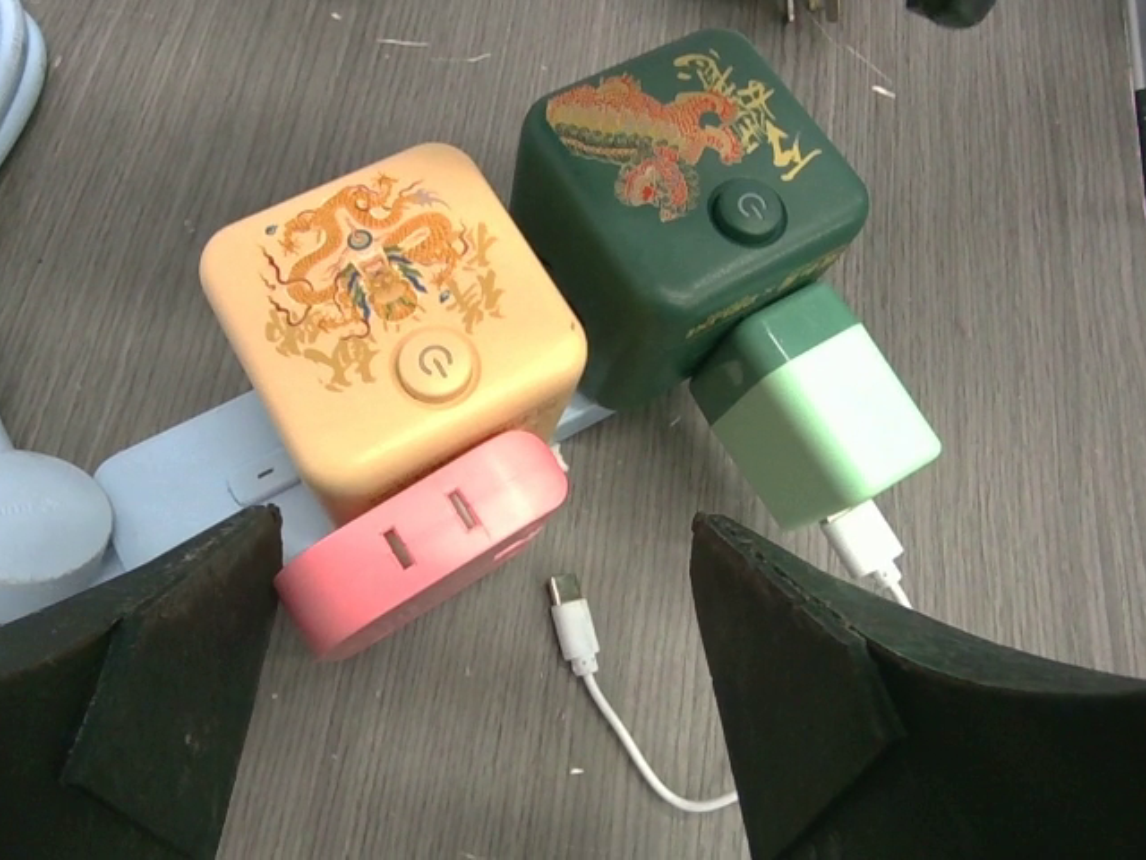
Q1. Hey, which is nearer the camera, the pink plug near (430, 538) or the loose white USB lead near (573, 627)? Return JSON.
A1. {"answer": "pink plug"}

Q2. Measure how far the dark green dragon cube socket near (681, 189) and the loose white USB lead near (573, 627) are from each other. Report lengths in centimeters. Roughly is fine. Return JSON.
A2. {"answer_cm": 11}

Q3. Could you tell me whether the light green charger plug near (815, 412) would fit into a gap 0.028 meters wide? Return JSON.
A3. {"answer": false}

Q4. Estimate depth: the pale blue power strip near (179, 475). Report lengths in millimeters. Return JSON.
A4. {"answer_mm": 182}

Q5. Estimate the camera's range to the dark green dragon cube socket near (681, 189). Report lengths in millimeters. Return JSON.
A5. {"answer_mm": 150}

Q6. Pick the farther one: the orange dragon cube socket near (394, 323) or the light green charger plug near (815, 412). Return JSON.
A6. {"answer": "light green charger plug"}

